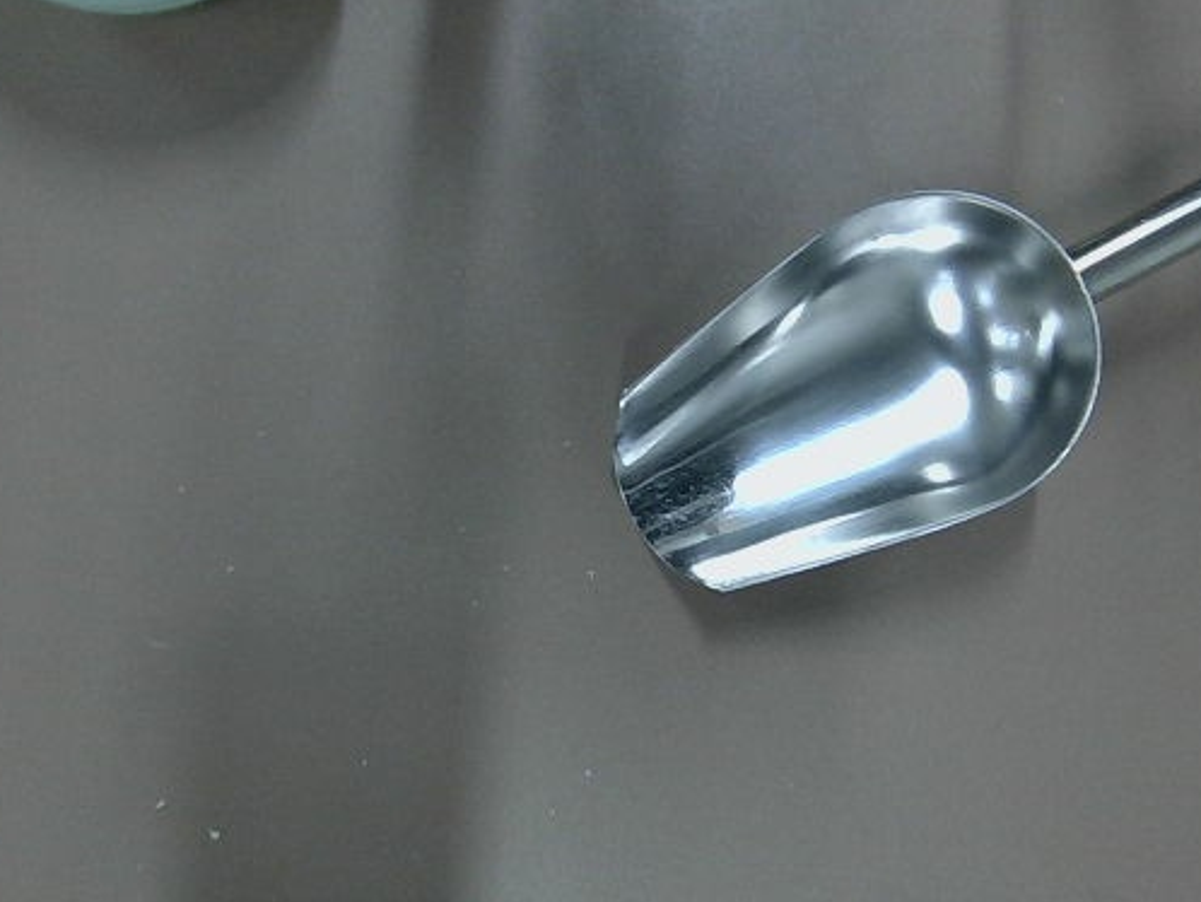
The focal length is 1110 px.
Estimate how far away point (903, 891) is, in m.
0.351
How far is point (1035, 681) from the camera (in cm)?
35.8
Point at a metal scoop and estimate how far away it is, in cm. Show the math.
Location: (862, 394)
Edge pixels: (955, 194), (1048, 473)
Span in the image = sqrt((1048 - 955)**2 + (473 - 194)**2) = 294 px
Actual span ~ 8.6 cm
Depth = focal length * actual span / span in the image = 1110 * 8.6 / 294 = 32.5 cm
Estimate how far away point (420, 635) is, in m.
0.355
